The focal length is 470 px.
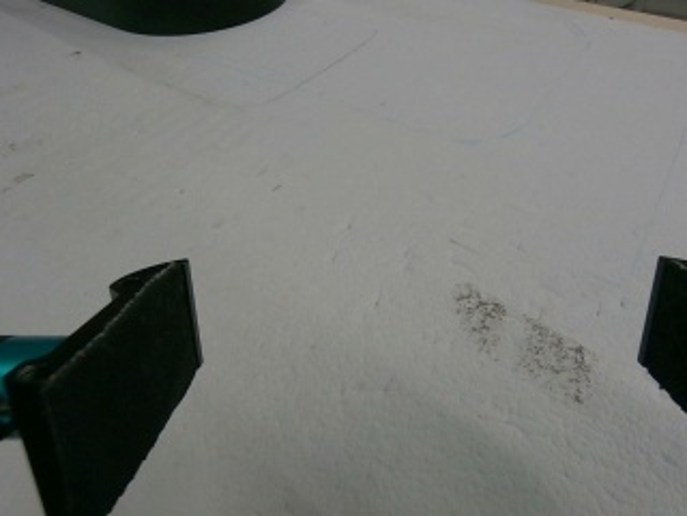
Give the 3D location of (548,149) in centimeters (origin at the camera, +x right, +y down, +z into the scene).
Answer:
(10.2, -5.4, 22.6)

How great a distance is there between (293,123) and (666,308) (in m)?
0.206

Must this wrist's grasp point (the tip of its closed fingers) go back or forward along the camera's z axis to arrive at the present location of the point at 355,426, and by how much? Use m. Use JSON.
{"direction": "forward", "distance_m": 0.027}

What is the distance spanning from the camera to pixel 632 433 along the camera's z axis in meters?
0.131

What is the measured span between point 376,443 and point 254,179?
13.5 centimetres

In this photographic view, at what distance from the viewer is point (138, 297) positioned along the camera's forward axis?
0.247 feet

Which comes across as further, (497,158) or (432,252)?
(497,158)

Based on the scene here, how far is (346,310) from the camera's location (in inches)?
6.59

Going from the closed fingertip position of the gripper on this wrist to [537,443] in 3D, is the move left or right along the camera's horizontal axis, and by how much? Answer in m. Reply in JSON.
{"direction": "right", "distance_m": 0.041}

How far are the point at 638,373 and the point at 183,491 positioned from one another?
0.464 ft

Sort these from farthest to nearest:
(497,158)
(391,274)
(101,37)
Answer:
(101,37) > (497,158) > (391,274)

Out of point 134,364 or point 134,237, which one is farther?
point 134,237

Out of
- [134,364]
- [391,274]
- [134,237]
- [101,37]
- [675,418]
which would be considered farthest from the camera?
[101,37]

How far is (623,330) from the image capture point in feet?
0.507

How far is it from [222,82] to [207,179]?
0.097 metres

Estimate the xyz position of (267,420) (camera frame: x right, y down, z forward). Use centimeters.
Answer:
(-2.3, 4.9, 14.3)

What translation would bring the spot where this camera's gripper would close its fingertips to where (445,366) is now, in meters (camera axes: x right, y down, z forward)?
(0.018, 0.029, 0.038)

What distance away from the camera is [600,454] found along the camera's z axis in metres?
0.128

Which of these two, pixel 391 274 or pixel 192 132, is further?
pixel 192 132

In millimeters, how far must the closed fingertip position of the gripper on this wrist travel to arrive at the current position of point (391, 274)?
66

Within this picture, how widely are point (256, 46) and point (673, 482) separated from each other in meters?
0.325

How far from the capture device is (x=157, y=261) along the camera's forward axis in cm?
18.9

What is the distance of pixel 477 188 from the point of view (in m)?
0.208

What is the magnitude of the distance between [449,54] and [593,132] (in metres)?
0.113

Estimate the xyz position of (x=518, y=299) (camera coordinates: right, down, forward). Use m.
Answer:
(0.063, 0.015, 0.165)

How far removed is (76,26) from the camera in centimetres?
36.7

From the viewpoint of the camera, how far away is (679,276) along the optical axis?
0.266 ft
